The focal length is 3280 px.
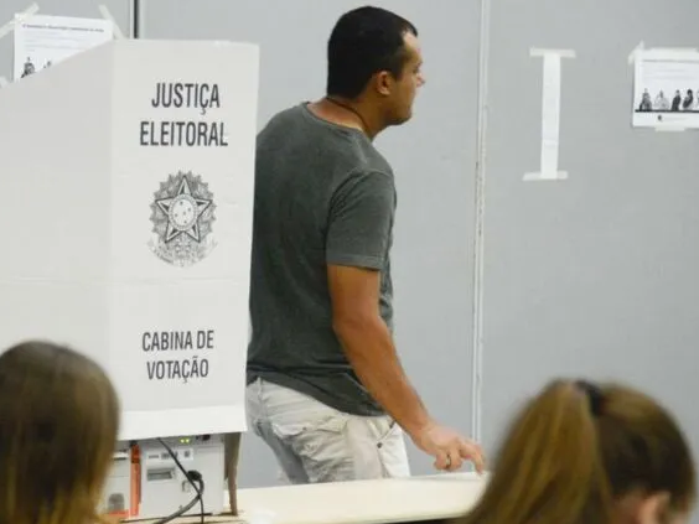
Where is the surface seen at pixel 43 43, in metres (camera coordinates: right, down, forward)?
(-0.78, -0.56, 8.38)

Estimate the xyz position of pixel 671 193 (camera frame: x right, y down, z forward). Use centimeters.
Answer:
(96, -20, 979)

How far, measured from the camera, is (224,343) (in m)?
6.00

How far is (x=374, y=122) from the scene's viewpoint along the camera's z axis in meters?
7.28

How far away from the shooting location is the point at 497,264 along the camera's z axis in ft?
30.9

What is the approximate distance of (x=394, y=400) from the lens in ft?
22.6

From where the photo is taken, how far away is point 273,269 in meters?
7.18

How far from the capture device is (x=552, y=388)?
143 inches

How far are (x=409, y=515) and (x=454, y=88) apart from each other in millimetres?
3118

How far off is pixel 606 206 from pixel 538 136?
0.35 m

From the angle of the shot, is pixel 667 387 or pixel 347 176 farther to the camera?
pixel 667 387

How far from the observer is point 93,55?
18.8 feet

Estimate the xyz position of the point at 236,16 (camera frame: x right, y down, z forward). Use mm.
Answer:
(-303, -655, 8757)

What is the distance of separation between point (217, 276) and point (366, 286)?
1.00m

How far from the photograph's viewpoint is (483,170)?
936 centimetres

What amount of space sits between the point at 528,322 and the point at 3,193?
366 centimetres

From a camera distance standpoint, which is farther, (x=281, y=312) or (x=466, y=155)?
(x=466, y=155)

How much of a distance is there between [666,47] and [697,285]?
2.39 feet

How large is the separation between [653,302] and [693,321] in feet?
0.56

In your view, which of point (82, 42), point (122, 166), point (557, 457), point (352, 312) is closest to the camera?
point (557, 457)

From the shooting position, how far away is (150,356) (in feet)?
19.1

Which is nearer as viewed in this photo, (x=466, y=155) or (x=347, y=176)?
(x=347, y=176)

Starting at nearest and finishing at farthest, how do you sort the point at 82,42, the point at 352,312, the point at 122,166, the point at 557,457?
the point at 557,457, the point at 122,166, the point at 352,312, the point at 82,42
